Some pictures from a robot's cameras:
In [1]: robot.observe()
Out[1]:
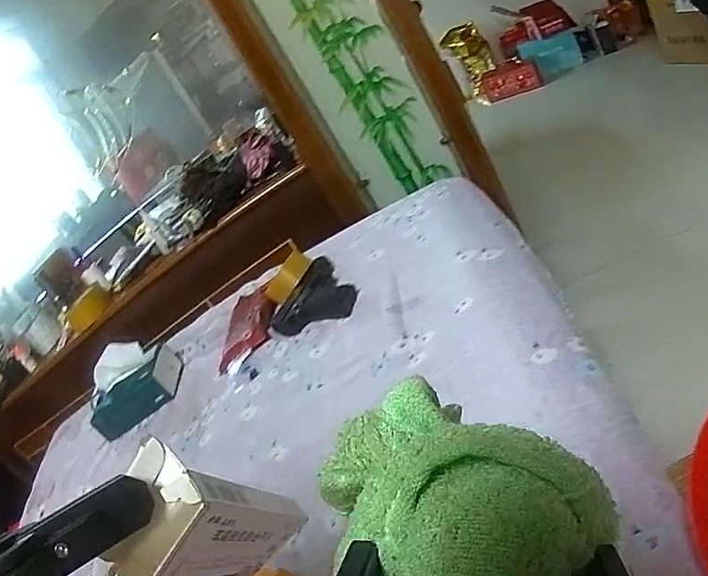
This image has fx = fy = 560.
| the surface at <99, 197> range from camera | 297.6 cm. |
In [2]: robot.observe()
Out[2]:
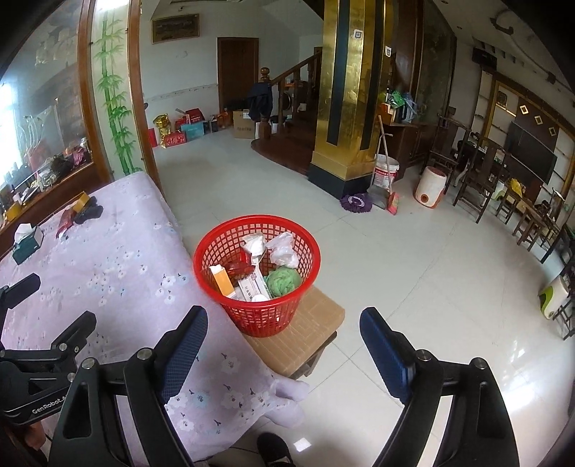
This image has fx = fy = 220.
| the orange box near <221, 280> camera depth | 35.7 cm. |
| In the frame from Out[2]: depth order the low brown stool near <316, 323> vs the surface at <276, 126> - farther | The surface at <276, 126>. |
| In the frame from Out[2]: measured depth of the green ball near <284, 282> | 39.3 cm. |
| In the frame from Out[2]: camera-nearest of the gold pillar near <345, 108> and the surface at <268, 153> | The gold pillar near <345, 108>. |
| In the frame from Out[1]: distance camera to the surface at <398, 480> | 10.9 cm. |
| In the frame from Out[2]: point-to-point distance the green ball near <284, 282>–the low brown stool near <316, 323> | 14.5 cm. |
